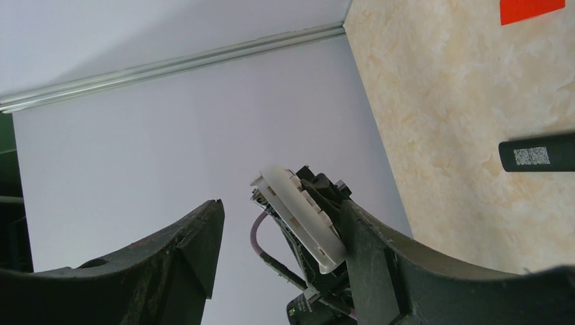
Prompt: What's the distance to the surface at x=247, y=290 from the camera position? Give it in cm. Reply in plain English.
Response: The depth of the surface at x=247, y=290 is 72.7 centimeters.

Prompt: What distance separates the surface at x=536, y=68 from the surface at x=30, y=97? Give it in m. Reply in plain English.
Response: The estimated distance from the surface at x=30, y=97 to the surface at x=536, y=68 is 1.051 meters.

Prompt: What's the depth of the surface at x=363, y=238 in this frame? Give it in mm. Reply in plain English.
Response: The surface at x=363, y=238 is at a depth of 103 millimeters.

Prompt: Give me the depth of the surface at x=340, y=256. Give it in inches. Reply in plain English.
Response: The surface at x=340, y=256 lies at roughly 4.8 inches from the camera.

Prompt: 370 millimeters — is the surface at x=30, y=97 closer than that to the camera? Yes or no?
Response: No

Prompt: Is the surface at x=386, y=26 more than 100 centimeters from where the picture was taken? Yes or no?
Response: No

